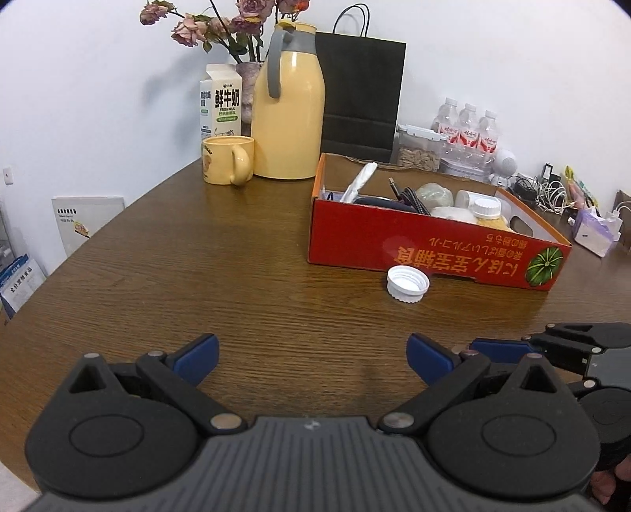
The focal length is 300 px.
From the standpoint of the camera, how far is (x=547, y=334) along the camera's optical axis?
0.162m

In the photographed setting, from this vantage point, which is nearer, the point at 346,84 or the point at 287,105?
the point at 287,105

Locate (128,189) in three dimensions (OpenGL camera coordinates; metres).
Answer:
(-0.609, 0.242, -0.813)

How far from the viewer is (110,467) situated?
0.036 m

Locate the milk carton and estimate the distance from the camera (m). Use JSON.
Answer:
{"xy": [221, 104], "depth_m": 0.528}

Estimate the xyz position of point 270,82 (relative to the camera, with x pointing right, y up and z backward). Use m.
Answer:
(-0.071, 0.298, -0.419)

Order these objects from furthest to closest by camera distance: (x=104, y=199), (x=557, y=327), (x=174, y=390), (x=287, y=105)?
(x=104, y=199) → (x=287, y=105) → (x=557, y=327) → (x=174, y=390)

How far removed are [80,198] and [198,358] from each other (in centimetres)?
110.8

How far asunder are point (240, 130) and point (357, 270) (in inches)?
18.27

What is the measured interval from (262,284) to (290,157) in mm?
327

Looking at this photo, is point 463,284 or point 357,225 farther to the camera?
point 463,284

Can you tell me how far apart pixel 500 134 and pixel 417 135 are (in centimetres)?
33.8

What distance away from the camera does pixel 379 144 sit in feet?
2.038

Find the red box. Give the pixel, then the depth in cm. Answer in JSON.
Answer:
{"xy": [434, 245], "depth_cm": 27.4}

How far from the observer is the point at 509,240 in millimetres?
262

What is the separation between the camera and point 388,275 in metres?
0.269

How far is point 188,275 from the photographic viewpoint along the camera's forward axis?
26.7 centimetres

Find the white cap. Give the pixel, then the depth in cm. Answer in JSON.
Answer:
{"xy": [407, 283], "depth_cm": 25.8}

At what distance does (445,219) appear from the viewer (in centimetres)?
25.7

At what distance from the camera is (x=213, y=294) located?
0.810ft
